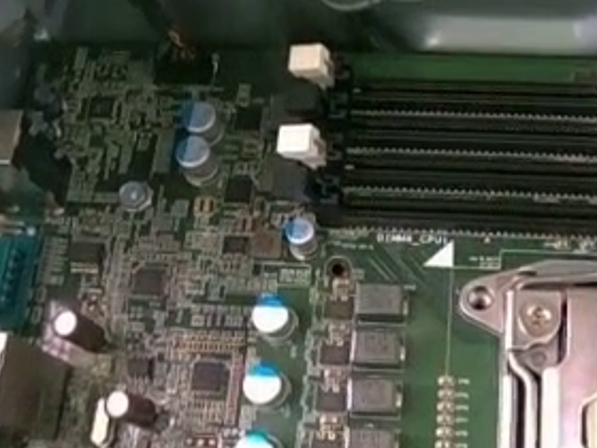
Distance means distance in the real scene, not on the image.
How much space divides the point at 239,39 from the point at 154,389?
87 mm

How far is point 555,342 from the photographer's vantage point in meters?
0.174

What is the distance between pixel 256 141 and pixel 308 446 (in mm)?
73

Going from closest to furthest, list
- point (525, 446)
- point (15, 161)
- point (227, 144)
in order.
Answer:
point (525, 446) → point (15, 161) → point (227, 144)

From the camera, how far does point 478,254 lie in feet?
0.614

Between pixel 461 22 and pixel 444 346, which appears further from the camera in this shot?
pixel 461 22

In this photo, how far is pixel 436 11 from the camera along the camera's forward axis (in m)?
0.200

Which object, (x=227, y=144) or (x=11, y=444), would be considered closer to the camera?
(x=11, y=444)

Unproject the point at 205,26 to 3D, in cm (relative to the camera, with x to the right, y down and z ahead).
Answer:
(-2.2, -4.8, 21.1)

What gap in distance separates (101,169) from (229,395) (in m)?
0.064

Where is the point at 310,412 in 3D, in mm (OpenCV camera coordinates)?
(3, 40, 181)

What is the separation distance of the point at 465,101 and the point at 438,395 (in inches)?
2.69

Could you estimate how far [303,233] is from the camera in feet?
0.613

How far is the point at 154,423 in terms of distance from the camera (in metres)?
0.186

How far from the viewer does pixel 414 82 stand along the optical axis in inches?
7.92

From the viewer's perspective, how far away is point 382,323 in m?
0.184

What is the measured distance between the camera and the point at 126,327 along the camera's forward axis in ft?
0.640

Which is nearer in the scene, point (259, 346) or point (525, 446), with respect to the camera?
point (525, 446)

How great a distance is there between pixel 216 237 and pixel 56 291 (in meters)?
0.038

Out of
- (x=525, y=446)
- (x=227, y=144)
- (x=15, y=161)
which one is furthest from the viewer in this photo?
(x=227, y=144)

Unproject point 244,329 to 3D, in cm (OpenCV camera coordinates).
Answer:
(-1.2, 2.3, 19.0)

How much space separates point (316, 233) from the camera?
19.3 cm
